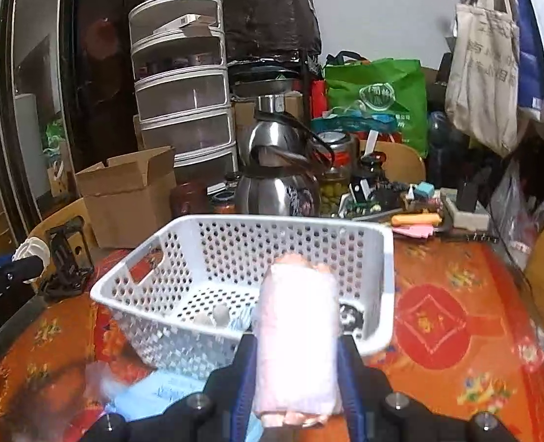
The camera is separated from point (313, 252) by 0.395 metres.
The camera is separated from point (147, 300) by 0.369 metres.
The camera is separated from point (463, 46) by 0.567 metres.
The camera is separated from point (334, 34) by 1.190 metres.
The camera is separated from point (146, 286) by 0.364 metres.
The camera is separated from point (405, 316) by 0.366 metres.
